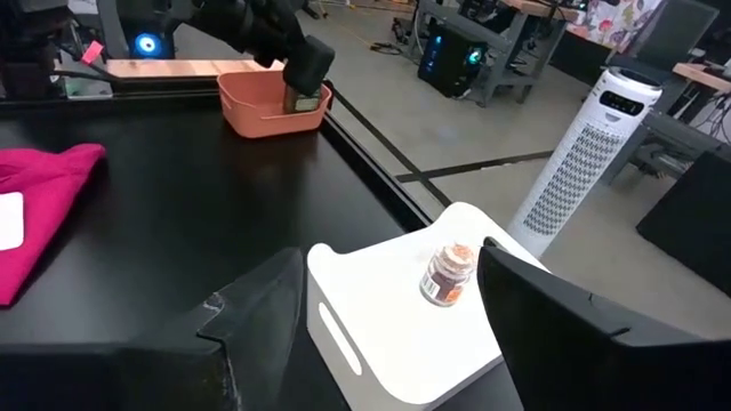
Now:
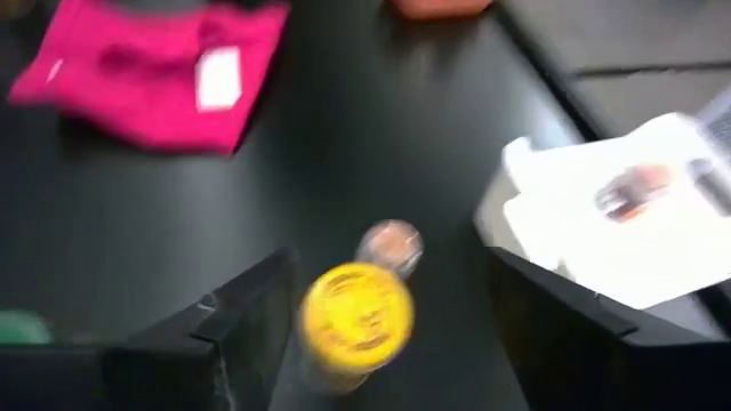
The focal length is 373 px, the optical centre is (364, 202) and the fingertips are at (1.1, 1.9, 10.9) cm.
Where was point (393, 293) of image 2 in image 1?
out of view
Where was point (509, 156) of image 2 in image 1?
[312, 263]
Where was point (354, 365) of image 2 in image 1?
out of view
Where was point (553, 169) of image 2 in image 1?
[362, 267]
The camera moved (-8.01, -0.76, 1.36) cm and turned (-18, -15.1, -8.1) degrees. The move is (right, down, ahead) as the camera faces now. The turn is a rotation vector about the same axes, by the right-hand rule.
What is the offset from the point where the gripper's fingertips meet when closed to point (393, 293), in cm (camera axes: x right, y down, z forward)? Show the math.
Match in image 1: out of view, so can't triangulate
Depth by eye ≈ 17.8 cm
Right of the camera = (x - centre x) · depth / focal length = (393 - 364) · 17.8 / 373 = 1.4 cm
Down from the camera = (y - centre y) · depth / focal length = (293 - 202) · 17.8 / 373 = 4.3 cm
Offset = (right, down, depth) - fingertips = (1.4, 4.3, 17.8) - (1.1, 1.9, 10.9) = (0.3, 2.4, 6.9) cm
Would closing now pinch that exact spot? no
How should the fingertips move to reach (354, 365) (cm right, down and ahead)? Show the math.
Match in image 1: out of view, so can't triangulate
Depth by eye ≈ 16.0 cm
Right of the camera = (x - centre x) · depth / focal length = (354 - 364) · 16.0 / 373 = -0.4 cm
Down from the camera = (y - centre y) · depth / focal length = (365 - 202) · 16.0 / 373 = 7.0 cm
Offset = (right, down, depth) - fingertips = (-0.4, 7.0, 16.0) - (1.1, 1.9, 10.9) = (-1.5, 5.1, 5.1) cm
Would closing now pinch that exact spot? no
